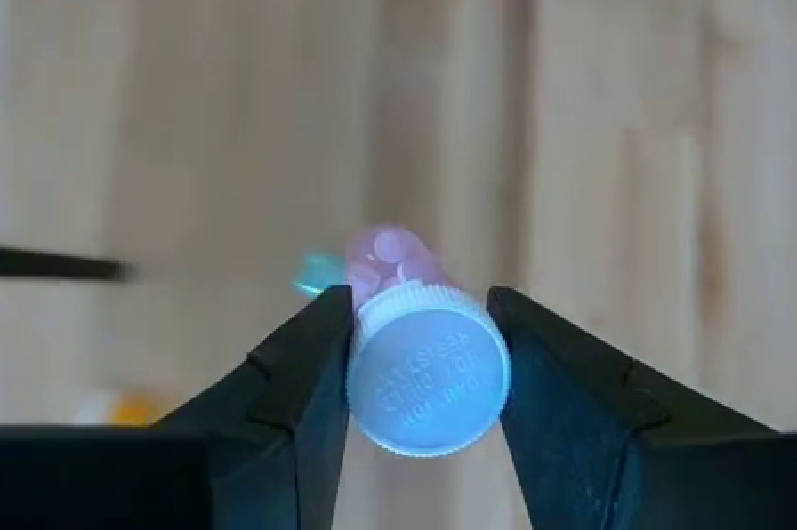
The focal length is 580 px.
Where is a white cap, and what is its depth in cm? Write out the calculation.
Location: (431, 369)
Endpoints: (413, 456), (446, 287)
Size in the image = √((446 - 413)² + (456 - 287)²) = 172 px
Real size ≈ 2.8 cm
Depth = focal length × real size / size in the image = 580 × 2.8 / 172 = 9.4 cm
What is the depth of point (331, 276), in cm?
29.7
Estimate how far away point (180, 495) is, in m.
0.035
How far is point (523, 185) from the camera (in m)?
0.304
